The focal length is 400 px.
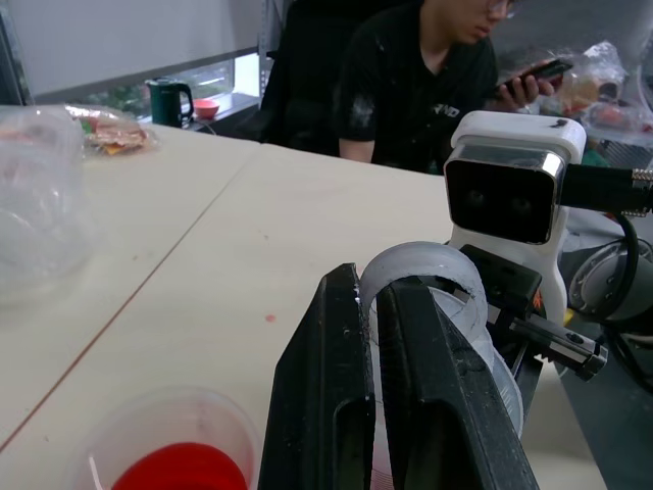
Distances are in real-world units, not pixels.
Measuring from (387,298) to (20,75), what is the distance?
103.6cm

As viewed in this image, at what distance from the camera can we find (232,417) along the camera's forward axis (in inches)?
7.67

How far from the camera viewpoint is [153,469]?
7.51 inches

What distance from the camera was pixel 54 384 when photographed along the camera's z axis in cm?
27.4

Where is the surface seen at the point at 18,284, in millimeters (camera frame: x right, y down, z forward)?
(-256, 31, 338)

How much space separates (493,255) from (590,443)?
10.46 inches

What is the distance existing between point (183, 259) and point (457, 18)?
2.581ft

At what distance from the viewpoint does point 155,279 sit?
372 millimetres

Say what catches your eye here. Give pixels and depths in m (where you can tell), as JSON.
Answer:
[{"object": "white plunger ring", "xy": [419, 271]}, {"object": "person", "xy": [423, 82], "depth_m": 0.919}]

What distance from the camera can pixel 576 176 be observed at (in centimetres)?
14.1

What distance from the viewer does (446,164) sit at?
0.515ft

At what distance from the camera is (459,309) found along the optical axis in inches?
3.82

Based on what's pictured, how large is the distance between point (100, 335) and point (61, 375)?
40 millimetres

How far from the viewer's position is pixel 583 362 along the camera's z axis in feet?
0.481

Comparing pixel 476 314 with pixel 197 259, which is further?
pixel 197 259

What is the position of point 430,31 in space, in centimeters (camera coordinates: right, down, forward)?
(23.2, -47.3, 88.2)

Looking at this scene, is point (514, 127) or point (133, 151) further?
point (133, 151)

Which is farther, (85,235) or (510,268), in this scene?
(85,235)
